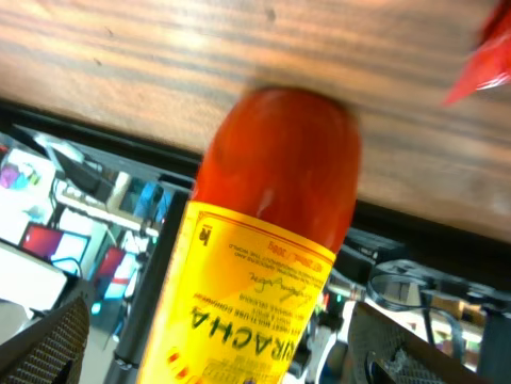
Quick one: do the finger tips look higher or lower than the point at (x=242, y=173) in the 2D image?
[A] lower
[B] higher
[A] lower
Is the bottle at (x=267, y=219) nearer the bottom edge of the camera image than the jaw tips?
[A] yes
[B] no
[B] no
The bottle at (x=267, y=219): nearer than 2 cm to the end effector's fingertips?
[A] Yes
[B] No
[B] No
